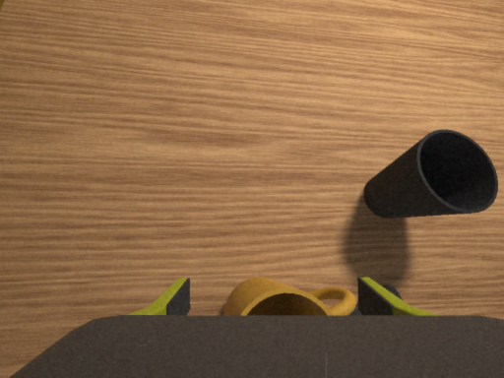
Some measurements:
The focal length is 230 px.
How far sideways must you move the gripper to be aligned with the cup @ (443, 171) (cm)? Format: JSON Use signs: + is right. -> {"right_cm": 19.4}
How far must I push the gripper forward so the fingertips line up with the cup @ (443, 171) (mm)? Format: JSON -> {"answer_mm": 142}
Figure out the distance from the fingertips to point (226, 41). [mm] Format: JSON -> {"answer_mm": 351}
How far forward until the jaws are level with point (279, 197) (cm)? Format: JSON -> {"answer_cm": 16.8}
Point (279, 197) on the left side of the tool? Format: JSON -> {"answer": false}
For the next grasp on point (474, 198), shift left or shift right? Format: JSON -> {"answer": "right"}
